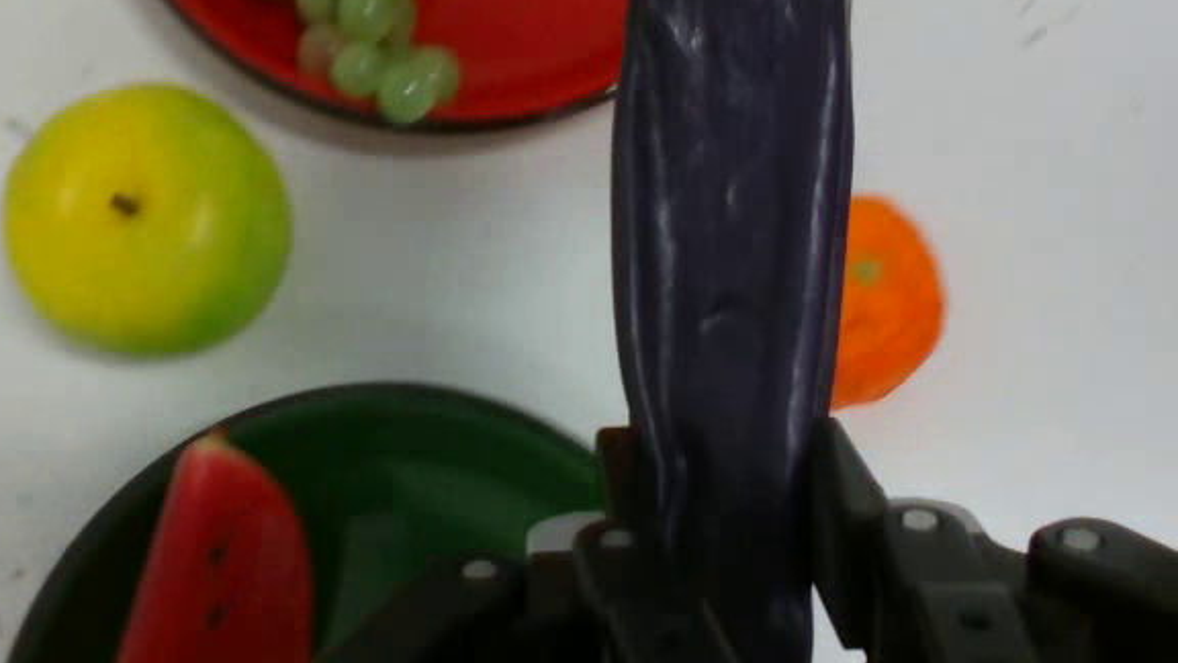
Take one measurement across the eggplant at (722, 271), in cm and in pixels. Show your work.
Physical size: about 3.4 cm
Endpoints: (614, 269), (841, 274)
Size in the image = sqrt((841 - 614)^2 + (274 - 269)^2) = 227 px
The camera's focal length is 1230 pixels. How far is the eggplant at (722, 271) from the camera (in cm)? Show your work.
Distance from the camera = focal length * physical size / size in the image = 1230 * 3.4 / 227 = 18.4 cm
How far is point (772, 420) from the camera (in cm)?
18.4
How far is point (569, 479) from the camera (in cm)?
35.8
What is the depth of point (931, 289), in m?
0.36
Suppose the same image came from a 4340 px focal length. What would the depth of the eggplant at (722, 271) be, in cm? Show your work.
Distance from the camera = focal length * physical size / size in the image = 4340 * 3.4 / 227 = 65.0 cm
